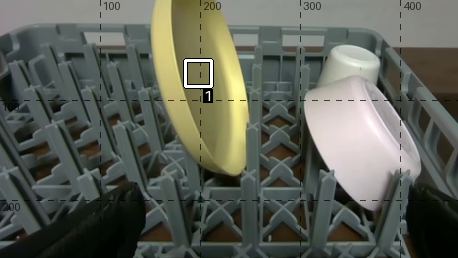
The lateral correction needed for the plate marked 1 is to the left.
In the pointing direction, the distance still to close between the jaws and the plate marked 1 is 20.1 cm.
